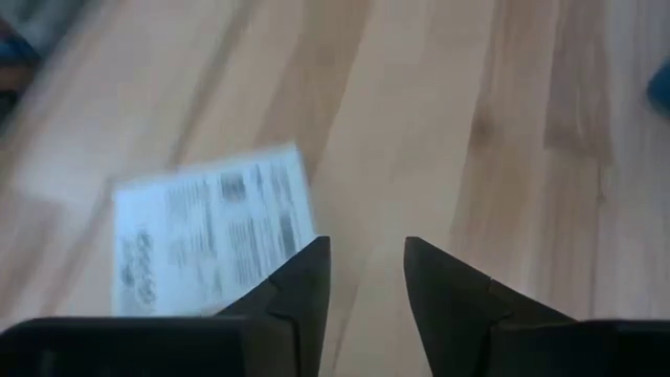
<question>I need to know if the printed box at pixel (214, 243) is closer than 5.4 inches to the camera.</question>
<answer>nope</answer>
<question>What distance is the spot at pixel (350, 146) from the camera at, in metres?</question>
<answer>0.22 metres</answer>
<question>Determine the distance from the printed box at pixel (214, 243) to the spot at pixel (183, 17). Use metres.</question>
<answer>0.20 metres</answer>
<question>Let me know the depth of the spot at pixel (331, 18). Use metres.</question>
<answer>0.26 metres</answer>
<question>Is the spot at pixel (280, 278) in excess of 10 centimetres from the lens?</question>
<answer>nope</answer>
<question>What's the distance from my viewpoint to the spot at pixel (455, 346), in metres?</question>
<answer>0.07 metres</answer>
